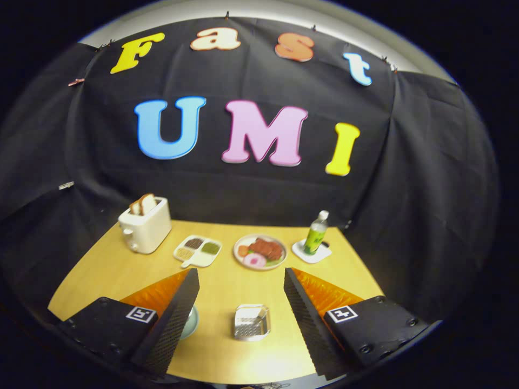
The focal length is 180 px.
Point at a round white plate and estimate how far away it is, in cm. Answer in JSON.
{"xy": [249, 238], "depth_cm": 71.6}
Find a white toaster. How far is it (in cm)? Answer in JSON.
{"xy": [146, 228], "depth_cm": 54.4}
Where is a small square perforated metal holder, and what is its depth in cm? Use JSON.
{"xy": [252, 316], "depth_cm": 35.1}
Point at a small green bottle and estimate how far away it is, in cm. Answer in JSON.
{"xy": [319, 226], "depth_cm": 57.3}
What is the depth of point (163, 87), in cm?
51.2
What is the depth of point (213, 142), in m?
0.66
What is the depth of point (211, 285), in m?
0.48
